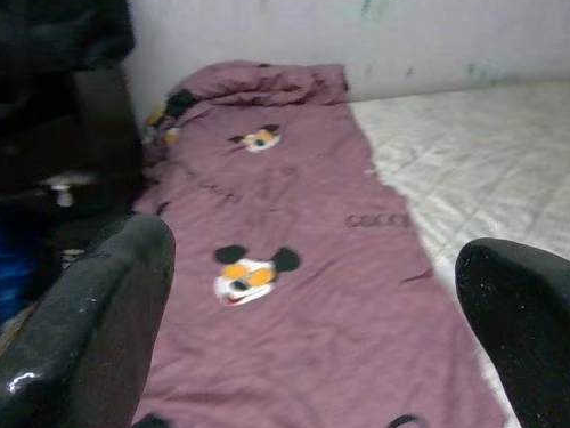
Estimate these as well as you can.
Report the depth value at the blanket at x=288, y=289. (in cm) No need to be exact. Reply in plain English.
The camera sees the blanket at x=288, y=289 at a depth of 65 centimetres.

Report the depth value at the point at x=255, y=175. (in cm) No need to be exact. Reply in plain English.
The camera sees the point at x=255, y=175 at a depth of 92 centimetres.

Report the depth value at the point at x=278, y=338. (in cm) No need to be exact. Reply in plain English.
The camera sees the point at x=278, y=338 at a depth of 57 centimetres.

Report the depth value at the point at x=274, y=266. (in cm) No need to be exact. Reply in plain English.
The camera sees the point at x=274, y=266 at a depth of 69 centimetres.

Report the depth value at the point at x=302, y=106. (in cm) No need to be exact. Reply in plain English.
The camera sees the point at x=302, y=106 at a depth of 119 centimetres.

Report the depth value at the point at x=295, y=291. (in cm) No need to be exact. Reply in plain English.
The camera sees the point at x=295, y=291 at a depth of 64 centimetres.

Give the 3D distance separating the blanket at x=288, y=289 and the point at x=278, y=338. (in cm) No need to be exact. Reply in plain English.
The 3D distance between the blanket at x=288, y=289 and the point at x=278, y=338 comes to 9 centimetres.

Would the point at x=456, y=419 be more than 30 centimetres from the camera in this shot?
yes

